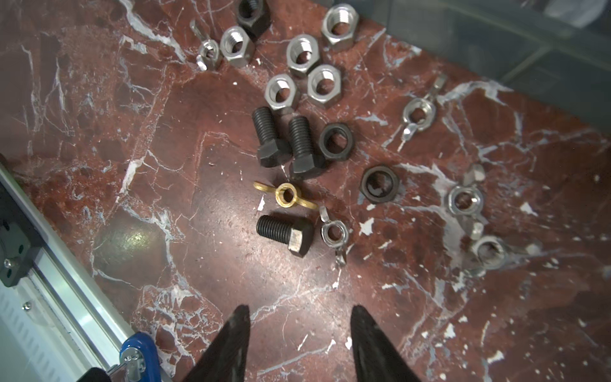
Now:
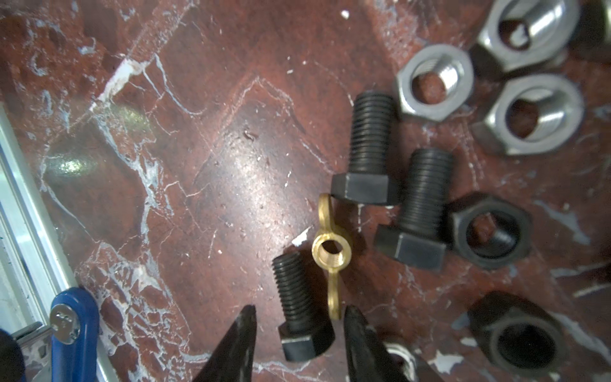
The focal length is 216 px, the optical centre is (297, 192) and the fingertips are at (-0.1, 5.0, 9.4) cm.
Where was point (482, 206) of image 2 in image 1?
[325, 130]
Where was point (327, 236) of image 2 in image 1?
[281, 187]
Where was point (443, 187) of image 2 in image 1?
[304, 131]
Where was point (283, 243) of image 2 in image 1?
[254, 213]
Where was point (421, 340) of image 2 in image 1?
[349, 222]
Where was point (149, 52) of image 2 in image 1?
[143, 150]
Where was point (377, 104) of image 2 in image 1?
[261, 112]
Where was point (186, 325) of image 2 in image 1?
[217, 310]
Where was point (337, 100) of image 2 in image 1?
[248, 122]
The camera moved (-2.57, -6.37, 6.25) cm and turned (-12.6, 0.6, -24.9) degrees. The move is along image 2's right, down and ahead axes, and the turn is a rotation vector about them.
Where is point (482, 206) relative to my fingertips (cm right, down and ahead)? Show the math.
Match in image 1: (325, 130)
Lens distortion: small
With the camera's turn undone = (325, 130) rotated by (12.6, -0.6, 24.9) degrees = (361, 95)
Parallax in x = 361 − 482 = -121 px
Pixels from centre = 361 − 297 = 64 px
Depth = (focal length × move right − pixels from centre × move ahead) / parallax = (216 × (-2.57) − 64 × 6.25) / (-121) = (-555.12 − 400) / (-121) = -955.12 / (-121) = 7.9 cm
Right of the camera = (x − centre x) × depth / focal length = (482 − 297) × 7.9 / 216 = 6.8 cm
Down from the camera = (y − centre y) × depth / focal length = (206 − 192) × 7.9 / 216 = 0.5 cm
From the fingertips = (right, down, depth) − fingertips = (6.8, 0.5, 7.9) − (-0.1, 5.0, 9.4) = (6.9, -4.5, -1.5) cm
Between the fingers? no
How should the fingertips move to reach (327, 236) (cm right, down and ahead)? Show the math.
Match in image 1: (281, 187)
Lens distortion: small
With the camera's turn undone = (281, 187) rotated by (12.6, -0.6, 24.9) degrees = (292, 133)
Parallax in y = 133 − 236 = -103 px
Pixels from centre = 133 − 192 = -59 px
Depth = (focal length × move down − pixels from centre × move ahead) / parallax = (216 × (-6.37) − (-59) × 6.25) / (-103) = (-1375.92 − (-368.75)) / (-103) = -1007.17 / (-103) = 9.8 cm
Right of the camera = (x − centre x) × depth / focal length = (327 − 297) × 9.8 / 216 = 1.4 cm
Down from the camera = (y − centre y) × depth / focal length = (236 − 192) × 9.8 / 216 = 2.0 cm
From the fingertips = (right, down, depth) − fingertips = (1.4, 2.0, 9.8) − (-0.1, 5.0, 9.4) = (1.5, -3.0, 0.4) cm
Between the fingers? no
